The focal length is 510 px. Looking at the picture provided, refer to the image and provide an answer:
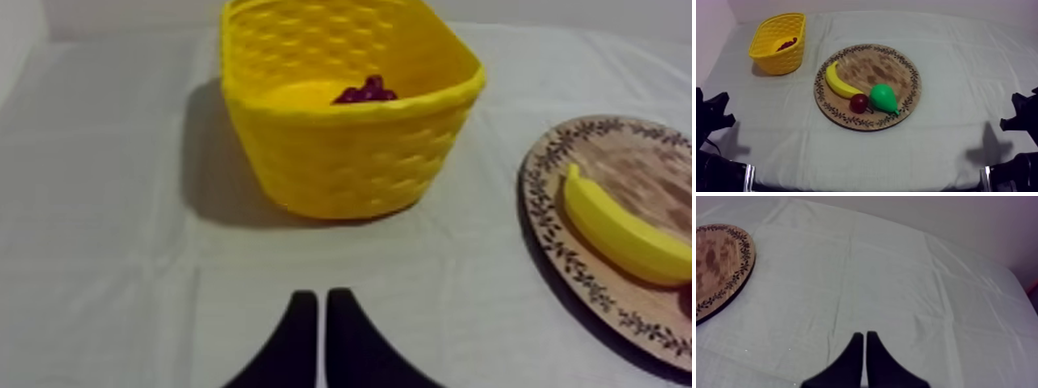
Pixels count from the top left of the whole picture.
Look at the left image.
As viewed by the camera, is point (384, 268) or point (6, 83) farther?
point (6, 83)

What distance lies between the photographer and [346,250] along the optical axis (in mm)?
374

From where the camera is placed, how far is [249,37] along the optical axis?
0.477m

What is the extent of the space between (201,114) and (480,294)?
12.66 inches

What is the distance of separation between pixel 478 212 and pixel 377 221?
0.283 feet

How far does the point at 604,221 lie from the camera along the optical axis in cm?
36.2

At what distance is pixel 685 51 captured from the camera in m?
0.713

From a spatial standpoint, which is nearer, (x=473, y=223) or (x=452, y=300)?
(x=452, y=300)

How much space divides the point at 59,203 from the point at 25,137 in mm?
136

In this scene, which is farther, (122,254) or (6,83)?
(6,83)

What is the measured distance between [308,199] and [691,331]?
31.7cm

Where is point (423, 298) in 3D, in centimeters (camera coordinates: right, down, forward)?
(5.4, 7.3, 34.6)

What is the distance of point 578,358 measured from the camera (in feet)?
1.014

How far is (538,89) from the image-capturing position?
22.38 inches

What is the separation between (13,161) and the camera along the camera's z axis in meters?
0.435

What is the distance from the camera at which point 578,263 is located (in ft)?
1.187

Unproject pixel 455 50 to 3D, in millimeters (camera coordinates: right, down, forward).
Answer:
(91, -118, 402)
